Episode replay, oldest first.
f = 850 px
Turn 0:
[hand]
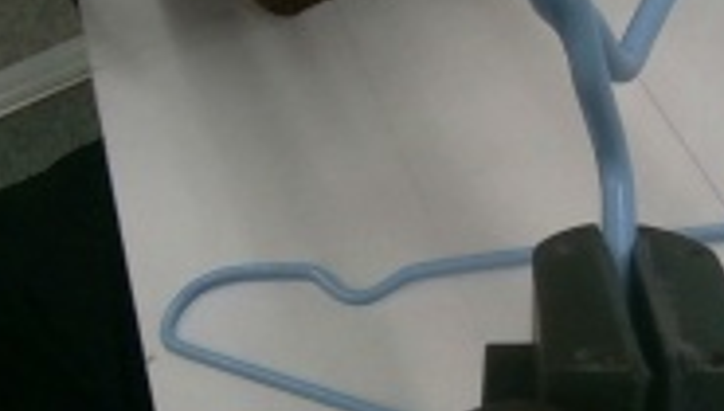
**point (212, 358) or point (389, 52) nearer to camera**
Point (212, 358).

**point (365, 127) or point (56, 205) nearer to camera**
Point (365, 127).

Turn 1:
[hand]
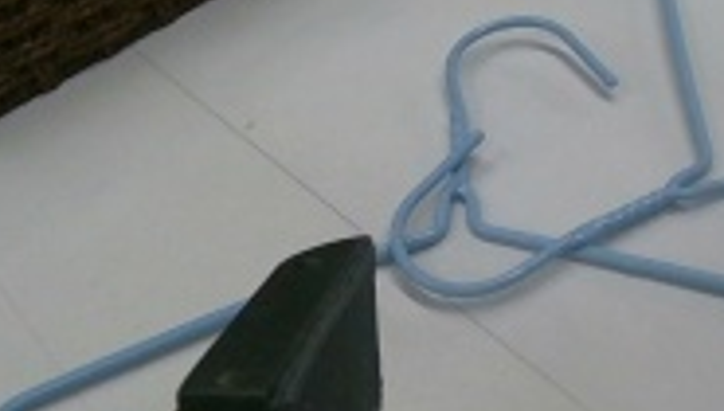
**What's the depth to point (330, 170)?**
297 millimetres.

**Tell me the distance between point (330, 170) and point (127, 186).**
73 millimetres.

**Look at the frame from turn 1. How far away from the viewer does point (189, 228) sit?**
294 millimetres.

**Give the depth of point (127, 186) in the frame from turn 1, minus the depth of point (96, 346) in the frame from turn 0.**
-104 millimetres.

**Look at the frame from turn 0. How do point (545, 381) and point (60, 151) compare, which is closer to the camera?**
Point (545, 381).

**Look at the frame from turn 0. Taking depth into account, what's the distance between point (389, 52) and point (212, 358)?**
138 millimetres.

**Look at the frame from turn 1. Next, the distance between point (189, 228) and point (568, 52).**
146 millimetres.

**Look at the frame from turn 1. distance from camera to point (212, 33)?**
376 millimetres.

